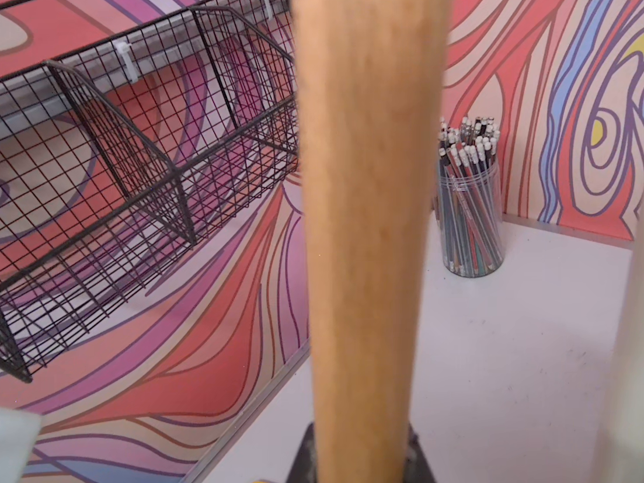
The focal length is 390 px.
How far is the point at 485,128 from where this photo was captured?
0.45 metres

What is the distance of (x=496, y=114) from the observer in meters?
0.55

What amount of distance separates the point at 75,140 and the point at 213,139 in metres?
0.13

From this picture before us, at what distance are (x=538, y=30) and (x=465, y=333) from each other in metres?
0.36

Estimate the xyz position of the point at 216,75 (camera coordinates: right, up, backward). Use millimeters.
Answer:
(-102, 153, -388)

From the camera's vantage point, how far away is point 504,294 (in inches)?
19.39

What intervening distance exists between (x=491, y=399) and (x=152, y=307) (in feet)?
1.21

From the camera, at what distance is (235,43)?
0.40 metres

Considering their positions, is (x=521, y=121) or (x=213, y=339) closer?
(x=213, y=339)

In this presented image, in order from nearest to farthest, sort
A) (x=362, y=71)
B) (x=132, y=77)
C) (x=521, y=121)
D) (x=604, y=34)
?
(x=362, y=71) < (x=132, y=77) < (x=604, y=34) < (x=521, y=121)

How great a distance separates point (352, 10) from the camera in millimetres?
38

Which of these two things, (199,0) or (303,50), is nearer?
(303,50)

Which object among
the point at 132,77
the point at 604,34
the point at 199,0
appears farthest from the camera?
the point at 604,34

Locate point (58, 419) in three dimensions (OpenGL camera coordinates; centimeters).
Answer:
(-24.5, -15.5, -40.1)

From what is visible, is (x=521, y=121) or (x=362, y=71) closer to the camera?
(x=362, y=71)

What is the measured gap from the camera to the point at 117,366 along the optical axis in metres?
0.43

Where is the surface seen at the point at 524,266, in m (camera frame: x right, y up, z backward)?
(0.277, -0.031, -0.515)

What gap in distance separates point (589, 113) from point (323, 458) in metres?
0.55

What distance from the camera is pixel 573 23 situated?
0.42m

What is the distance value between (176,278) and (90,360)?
0.10 meters

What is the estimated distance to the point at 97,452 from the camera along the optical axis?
1.417 ft

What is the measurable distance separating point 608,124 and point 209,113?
47.5cm

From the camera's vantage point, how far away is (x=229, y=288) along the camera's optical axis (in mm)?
493
